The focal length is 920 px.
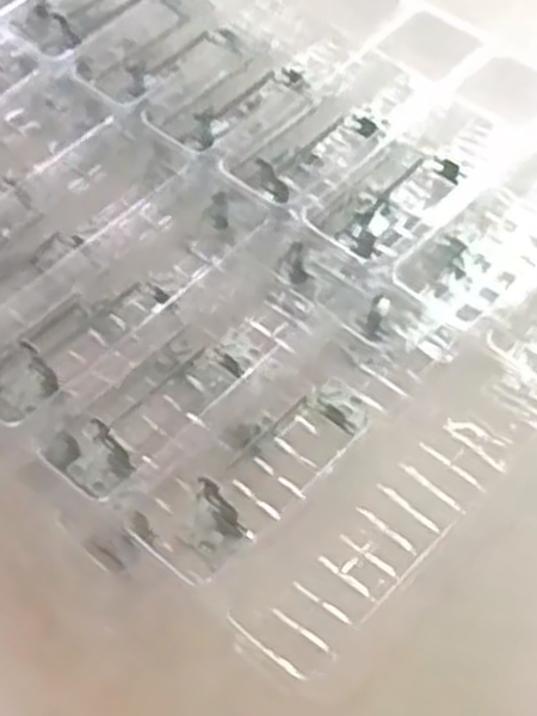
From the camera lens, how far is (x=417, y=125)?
1.711 ft

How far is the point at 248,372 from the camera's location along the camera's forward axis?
1.397 ft

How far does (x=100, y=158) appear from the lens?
1.637 feet

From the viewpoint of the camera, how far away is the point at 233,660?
36.4 cm

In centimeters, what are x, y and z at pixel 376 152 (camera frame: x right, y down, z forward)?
(5.5, -10.4, 51.0)

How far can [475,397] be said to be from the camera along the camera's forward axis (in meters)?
0.419

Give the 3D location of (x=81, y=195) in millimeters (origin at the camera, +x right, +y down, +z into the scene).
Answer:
(-96, -81, 488)

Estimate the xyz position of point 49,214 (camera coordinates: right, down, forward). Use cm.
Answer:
(-11.1, -7.1, 47.8)

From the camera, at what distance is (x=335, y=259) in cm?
47.0

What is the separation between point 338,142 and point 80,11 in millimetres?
177

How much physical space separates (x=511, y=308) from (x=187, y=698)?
0.236 metres

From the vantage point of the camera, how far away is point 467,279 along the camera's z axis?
1.516 feet

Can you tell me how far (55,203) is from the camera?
0.482 meters

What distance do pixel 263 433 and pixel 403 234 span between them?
13.5 cm

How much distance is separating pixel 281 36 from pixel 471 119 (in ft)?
0.395

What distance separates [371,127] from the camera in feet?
1.707
